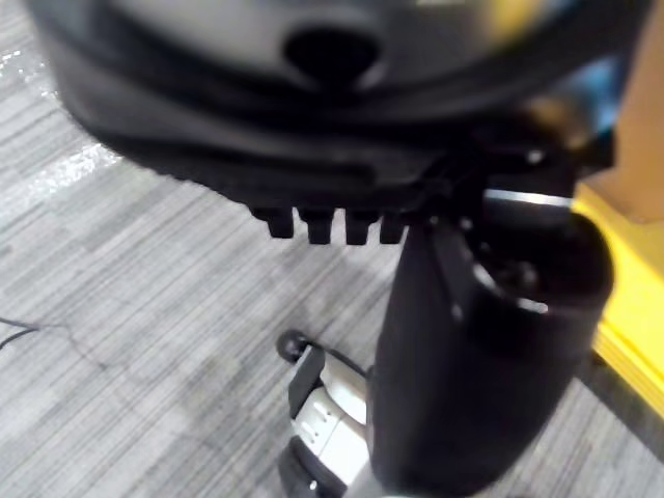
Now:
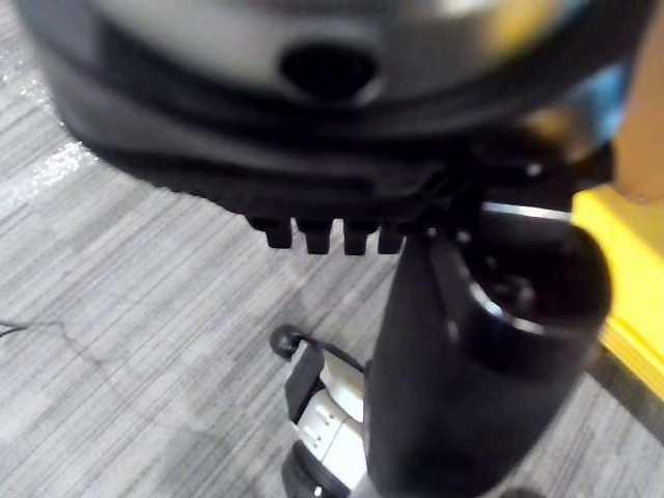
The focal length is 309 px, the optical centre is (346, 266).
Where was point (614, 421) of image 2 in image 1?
[611, 435]
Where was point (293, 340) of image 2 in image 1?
[299, 345]
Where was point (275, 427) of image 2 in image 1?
[279, 431]
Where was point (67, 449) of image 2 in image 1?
[73, 447]
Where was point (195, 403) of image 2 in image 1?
[201, 404]
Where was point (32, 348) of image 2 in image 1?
[42, 345]
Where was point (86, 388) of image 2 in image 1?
[94, 386]
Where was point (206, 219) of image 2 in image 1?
[219, 223]
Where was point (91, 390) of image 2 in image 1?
[99, 388]
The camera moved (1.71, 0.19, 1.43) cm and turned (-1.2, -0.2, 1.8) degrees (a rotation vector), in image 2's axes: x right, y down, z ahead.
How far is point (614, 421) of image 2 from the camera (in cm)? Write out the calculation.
In image 1: (611, 435)
Lens distortion: small
With the camera's turn undone = (611, 435) rotated by (1.2, 0.2, -1.8) degrees = (615, 419)
Shift in y = 419 - 421 = -2 px, too small to triangulate
Estimated depth ~ 63.7 cm
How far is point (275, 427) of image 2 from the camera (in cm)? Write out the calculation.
In image 1: (279, 431)
Lens distortion: small
With the camera's turn undone = (279, 431) rotated by (1.2, 0.2, -1.8) degrees = (286, 425)
Shift in x = 286 - 275 = 11 px
Pixels from centre = 286 - 346 = -60 px
Depth = (focal length * move right - pixels from centre * move ahead) / shift = (309 * 1.71 - (-60) * 1.43) / 11 = (528.39 - (-85.8)) / 11 = 614.19 / 11 = 55.8 cm
